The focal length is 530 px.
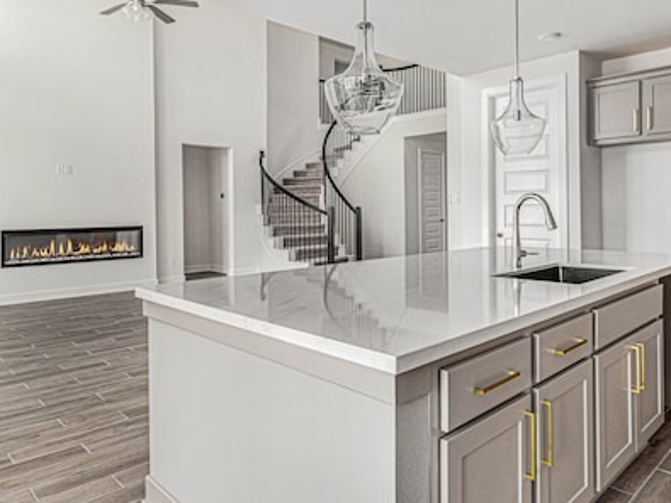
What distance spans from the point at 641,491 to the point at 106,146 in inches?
286

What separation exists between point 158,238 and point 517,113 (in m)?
6.24

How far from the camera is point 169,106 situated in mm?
8050

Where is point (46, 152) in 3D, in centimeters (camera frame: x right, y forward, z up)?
(-374, 701, 131)

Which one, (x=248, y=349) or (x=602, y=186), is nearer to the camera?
(x=248, y=349)

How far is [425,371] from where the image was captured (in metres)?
1.32

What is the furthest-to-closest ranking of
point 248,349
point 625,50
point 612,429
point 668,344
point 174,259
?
1. point 174,259
2. point 625,50
3. point 668,344
4. point 612,429
5. point 248,349

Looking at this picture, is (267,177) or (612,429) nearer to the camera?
(612,429)

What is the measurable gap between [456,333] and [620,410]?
52.2 inches

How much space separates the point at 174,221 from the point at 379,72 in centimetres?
629

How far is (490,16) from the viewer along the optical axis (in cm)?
416

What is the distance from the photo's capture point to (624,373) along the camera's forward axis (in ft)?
7.39

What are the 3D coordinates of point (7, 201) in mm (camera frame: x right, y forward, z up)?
(-4066, 6781, 642)

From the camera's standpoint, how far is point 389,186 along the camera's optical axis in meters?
9.22

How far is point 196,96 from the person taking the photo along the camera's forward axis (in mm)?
8293

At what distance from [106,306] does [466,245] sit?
4.39 m

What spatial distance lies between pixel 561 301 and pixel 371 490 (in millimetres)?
874

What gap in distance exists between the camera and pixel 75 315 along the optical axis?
6.17 m

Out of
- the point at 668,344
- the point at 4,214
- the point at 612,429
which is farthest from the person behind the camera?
the point at 4,214

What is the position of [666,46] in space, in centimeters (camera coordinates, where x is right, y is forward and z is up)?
(322, 493, 199)

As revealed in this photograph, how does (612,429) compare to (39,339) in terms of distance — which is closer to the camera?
(612,429)

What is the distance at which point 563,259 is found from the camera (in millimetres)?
3033

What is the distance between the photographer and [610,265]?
8.76 feet
